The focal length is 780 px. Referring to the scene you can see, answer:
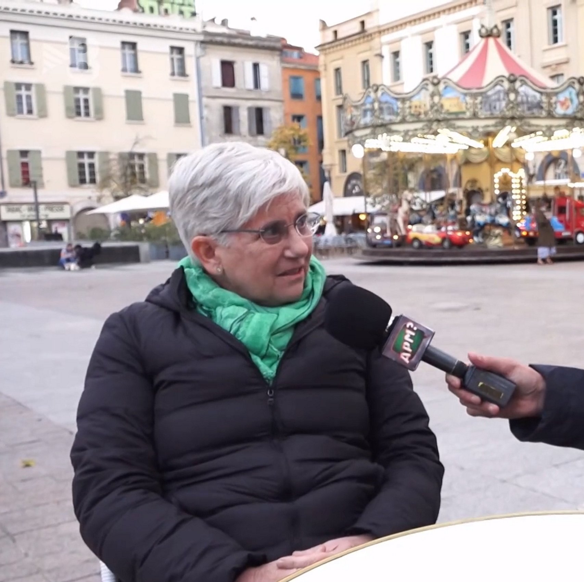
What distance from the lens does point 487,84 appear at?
1992 cm

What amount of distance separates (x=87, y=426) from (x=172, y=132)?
41.9m

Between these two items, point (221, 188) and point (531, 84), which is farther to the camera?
point (531, 84)

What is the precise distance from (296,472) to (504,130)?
21.5 metres

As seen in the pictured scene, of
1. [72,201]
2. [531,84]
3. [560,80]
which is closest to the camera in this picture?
[531,84]

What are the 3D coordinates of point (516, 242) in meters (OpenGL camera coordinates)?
(6.30, 1.36, -21.98)

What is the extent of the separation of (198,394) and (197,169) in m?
0.63

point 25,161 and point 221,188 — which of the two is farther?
point 25,161

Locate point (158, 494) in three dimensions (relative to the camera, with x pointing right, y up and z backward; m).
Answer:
(-0.35, -0.53, -2.04)

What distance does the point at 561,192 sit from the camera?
2658 cm

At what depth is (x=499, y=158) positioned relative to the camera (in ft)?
78.0

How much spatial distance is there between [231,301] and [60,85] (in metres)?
40.1

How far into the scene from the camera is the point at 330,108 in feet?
143

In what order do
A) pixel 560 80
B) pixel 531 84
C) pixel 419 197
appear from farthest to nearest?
1. pixel 560 80
2. pixel 419 197
3. pixel 531 84

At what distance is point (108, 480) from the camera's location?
2.00m

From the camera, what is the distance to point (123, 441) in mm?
2049

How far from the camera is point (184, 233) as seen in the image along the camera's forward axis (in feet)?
7.61

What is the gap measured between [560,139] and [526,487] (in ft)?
69.0

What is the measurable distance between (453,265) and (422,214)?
4037 millimetres

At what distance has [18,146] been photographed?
3803 centimetres

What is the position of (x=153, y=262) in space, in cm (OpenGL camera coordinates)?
(-472, 97, -2669)

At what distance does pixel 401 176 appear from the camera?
87.6 ft

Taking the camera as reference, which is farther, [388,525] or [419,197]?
[419,197]
